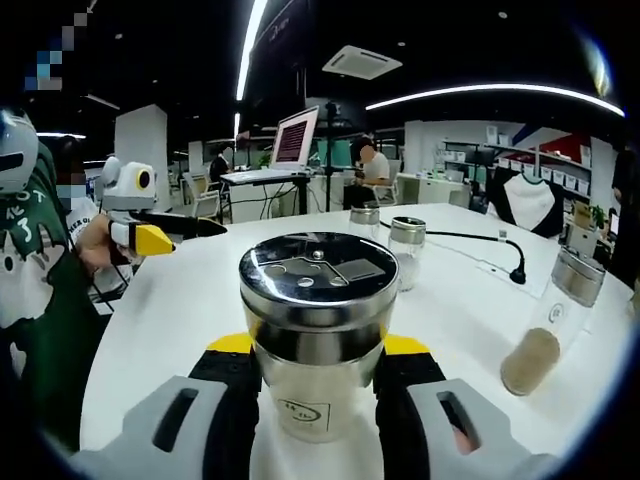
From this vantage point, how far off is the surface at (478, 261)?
0.319 m
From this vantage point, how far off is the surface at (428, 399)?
0.047 m
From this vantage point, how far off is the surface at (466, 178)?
3.832 m
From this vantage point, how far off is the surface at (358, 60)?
2.027 m
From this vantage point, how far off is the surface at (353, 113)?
1.735 m
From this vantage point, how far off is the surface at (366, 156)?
2.038 m
